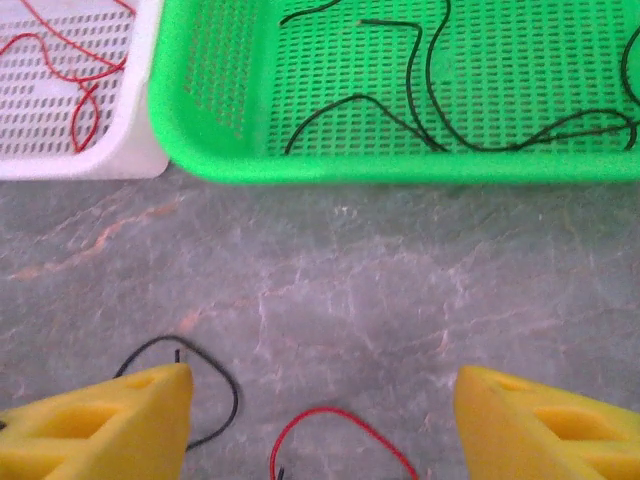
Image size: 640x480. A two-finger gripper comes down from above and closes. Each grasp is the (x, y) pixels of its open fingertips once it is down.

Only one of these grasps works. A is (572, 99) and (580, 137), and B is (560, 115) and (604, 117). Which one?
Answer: A

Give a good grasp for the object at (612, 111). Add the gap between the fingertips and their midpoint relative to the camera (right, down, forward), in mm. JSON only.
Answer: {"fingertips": [[577, 98], [588, 134]], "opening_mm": 29, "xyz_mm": [190, -89, 285]}

